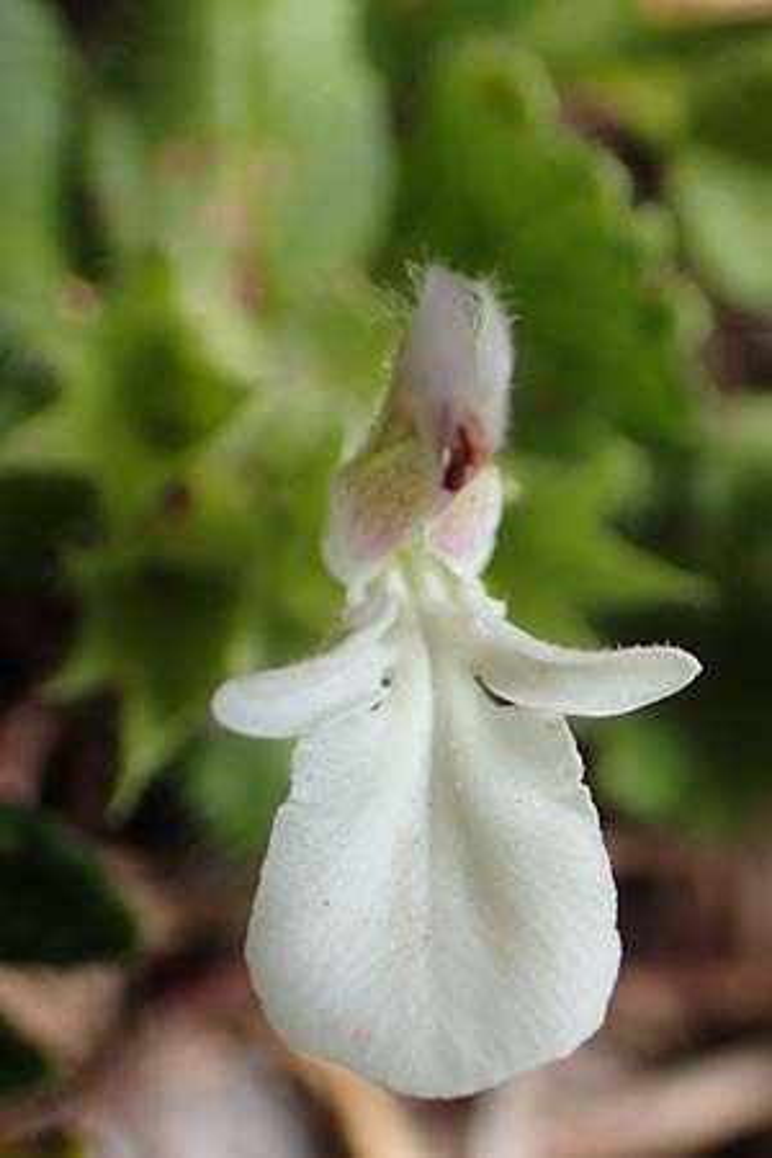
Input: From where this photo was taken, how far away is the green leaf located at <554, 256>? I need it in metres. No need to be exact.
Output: About 0.10 metres.
